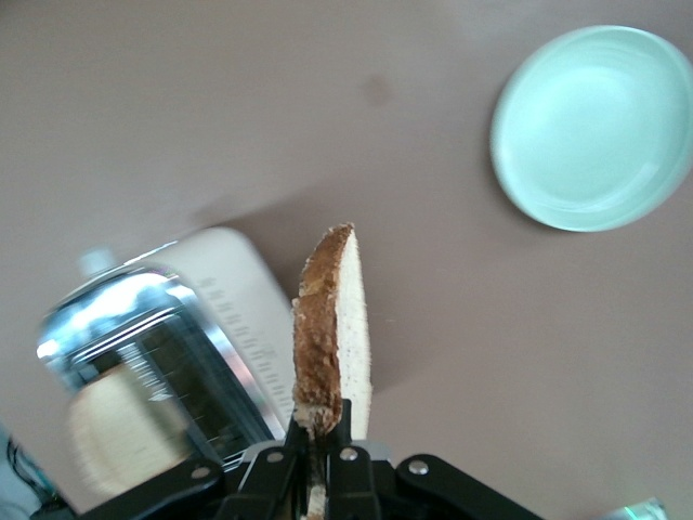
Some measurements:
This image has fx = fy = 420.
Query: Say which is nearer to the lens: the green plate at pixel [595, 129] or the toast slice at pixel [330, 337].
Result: the toast slice
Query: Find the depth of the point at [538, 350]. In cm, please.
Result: roughly 51.9 centimeters
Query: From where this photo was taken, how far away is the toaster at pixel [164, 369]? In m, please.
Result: roughly 0.359 meters
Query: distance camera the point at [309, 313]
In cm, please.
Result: roughly 13.0 centimeters
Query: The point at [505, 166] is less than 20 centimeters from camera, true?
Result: no
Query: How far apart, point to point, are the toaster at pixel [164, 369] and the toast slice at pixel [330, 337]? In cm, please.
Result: roughly 28.5 centimeters
